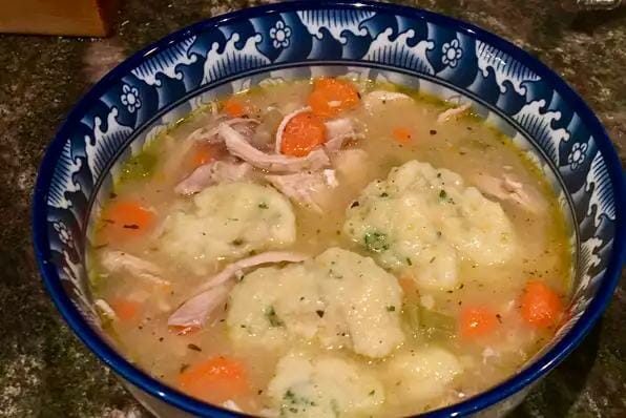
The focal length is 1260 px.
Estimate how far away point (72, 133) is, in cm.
39.9
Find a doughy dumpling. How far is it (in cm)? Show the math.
Position in the image: (318, 305)
Opposite edges: (228, 305), (400, 305)
Apparent size = 400 − 228 = 172 px
Actual size ≈ 5.2 cm
Distance from the camera = focal length × actual size / apparent size = 1260 × 5.2 / 172 = 38.1 cm
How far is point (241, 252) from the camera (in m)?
0.405
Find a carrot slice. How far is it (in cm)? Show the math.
Position in the image: (215, 379)
Opposite edges: (179, 381), (247, 378)
Apparent size = √((247 − 179)² + (381 − 378)²) = 68 px
Actual size ≈ 2.0 cm
Distance from the camera = focal length × actual size / apparent size = 1260 × 2.0 / 68 = 37.1 cm
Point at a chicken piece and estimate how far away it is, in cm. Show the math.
Position in the image: (221, 290)
Opposite edges: (168, 325), (292, 252)
Apparent size = √((292 − 168)² + (325 − 252)²) = 144 px
Actual size ≈ 4.4 cm
Distance from the camera = focal length × actual size / apparent size = 1260 × 4.4 / 144 = 38.5 cm
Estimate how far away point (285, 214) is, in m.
0.412
